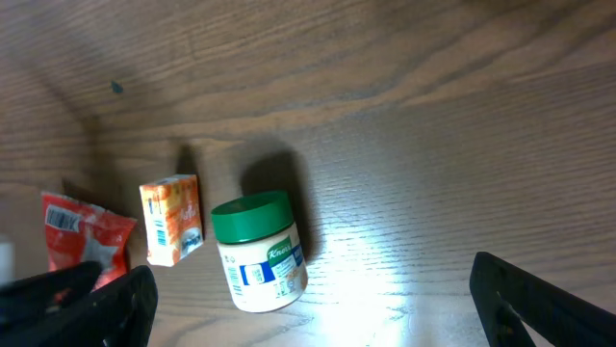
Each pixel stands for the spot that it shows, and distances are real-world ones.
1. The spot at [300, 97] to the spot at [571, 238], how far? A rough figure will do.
0.23 m
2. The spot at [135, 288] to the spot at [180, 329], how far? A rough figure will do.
0.32 m
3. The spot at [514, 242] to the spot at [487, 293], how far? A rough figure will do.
0.19 m
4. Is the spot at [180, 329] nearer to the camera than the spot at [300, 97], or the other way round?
the spot at [300, 97]
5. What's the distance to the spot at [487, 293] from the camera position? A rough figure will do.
0.09 m
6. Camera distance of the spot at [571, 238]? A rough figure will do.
0.23 m
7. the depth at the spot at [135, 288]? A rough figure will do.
0.09 m
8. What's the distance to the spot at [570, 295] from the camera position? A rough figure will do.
0.07 m
